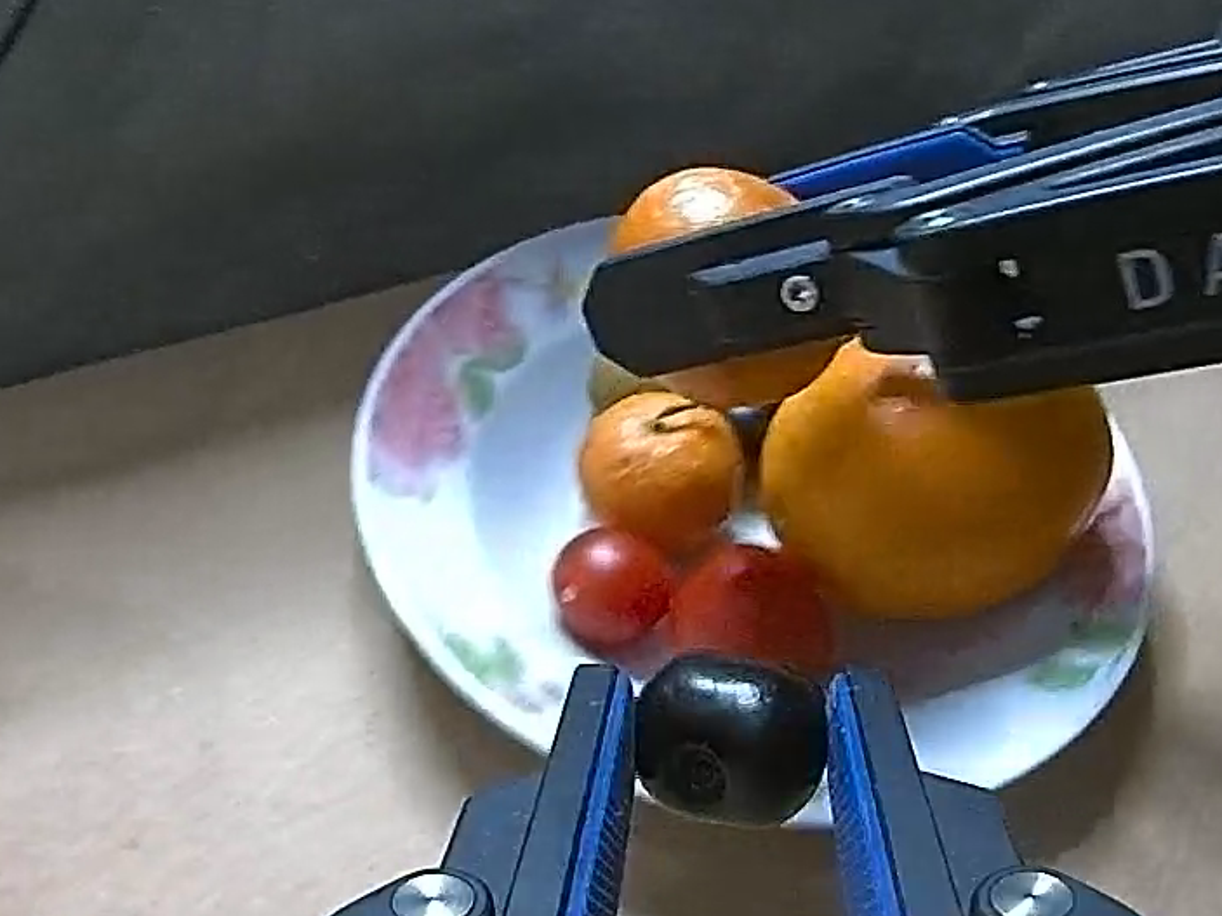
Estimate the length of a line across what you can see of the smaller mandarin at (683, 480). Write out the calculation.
Physical size ≈ 3.7 cm
Edge pixels: (588, 429), (736, 509)
Size in the image = √((736 - 588)² + (509 - 429)²) = 168 px
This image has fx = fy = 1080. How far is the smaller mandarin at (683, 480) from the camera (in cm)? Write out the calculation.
Depth = focal length × physical size / size in the image = 1080 × 3.7 / 168 = 23.8 cm
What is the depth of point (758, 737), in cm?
11.9
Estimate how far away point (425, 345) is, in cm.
24.4
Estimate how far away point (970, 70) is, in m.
0.37
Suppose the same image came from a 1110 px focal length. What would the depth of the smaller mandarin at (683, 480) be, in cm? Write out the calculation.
Depth = focal length × physical size / size in the image = 1110 × 3.7 / 168 = 24.4 cm
